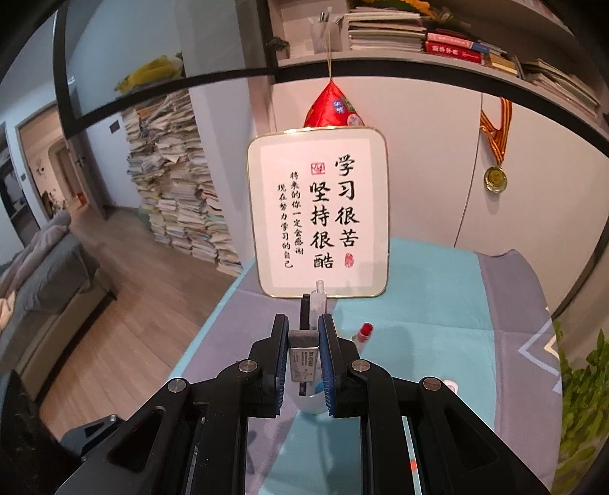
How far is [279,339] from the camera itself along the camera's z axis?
0.322 ft

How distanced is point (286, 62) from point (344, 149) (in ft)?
1.318

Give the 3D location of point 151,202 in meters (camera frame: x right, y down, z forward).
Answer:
(-0.926, -0.354, 1.196)

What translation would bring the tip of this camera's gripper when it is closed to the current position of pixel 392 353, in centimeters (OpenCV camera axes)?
(11.2, 8.1, 13.5)

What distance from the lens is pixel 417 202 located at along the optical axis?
533 millimetres

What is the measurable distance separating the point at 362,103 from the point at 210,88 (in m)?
0.407

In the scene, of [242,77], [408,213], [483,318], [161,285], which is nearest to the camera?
[483,318]

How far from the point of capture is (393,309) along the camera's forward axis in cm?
31.2

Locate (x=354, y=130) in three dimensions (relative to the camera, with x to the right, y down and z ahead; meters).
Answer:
(0.069, -0.170, 0.269)

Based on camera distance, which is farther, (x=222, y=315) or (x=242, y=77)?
(x=242, y=77)

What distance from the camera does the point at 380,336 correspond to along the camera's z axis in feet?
0.936

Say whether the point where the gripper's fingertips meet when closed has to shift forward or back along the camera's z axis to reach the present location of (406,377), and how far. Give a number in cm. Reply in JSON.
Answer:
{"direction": "forward", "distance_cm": 10.7}

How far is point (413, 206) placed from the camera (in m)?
0.547

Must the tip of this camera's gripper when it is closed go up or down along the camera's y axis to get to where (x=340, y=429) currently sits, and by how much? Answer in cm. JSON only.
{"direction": "down", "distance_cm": 14.7}

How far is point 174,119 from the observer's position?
69.7 centimetres

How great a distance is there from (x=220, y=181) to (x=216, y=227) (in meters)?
0.361

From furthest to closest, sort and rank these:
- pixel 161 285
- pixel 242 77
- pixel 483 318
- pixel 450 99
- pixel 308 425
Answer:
pixel 161 285 → pixel 242 77 → pixel 450 99 → pixel 483 318 → pixel 308 425

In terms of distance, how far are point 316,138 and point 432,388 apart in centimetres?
29.8

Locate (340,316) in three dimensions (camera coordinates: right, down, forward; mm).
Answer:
(53, 78, 318)

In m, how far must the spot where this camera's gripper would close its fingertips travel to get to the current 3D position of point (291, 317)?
0.203

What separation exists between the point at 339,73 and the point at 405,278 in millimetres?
478

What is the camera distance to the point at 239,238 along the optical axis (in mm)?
855

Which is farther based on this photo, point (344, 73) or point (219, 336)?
point (344, 73)

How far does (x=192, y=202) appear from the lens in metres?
0.998

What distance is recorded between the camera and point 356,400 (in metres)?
0.068

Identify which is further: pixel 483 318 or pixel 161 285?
pixel 161 285

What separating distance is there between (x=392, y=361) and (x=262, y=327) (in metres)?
0.181
